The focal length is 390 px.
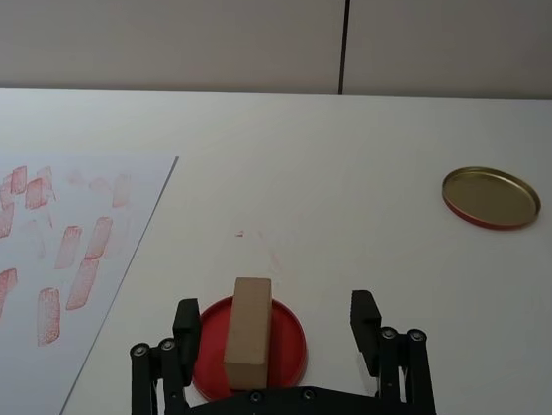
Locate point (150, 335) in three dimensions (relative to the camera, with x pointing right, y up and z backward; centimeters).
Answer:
(-7.5, -7.6, -23.0)

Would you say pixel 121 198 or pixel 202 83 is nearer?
pixel 121 198

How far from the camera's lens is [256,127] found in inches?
14.97

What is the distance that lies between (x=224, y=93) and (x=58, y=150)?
178 millimetres

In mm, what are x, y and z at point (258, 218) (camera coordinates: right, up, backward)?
(-13, -8, -297)

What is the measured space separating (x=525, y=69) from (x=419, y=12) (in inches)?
4.98

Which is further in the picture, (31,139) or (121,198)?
(31,139)

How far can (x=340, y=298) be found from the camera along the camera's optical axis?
246mm

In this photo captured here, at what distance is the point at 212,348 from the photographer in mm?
215

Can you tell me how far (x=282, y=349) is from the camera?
0.702 ft

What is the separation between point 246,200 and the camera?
1.020 feet

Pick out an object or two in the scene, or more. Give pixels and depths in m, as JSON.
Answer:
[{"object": "stamp", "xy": [247, 332], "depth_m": 0.183}]

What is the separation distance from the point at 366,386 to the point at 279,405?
115 millimetres

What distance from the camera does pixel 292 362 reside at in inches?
8.23

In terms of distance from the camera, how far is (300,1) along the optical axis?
1.212ft

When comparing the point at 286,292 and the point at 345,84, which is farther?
the point at 345,84

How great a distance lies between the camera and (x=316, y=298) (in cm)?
24.7

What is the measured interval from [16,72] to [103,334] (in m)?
0.379
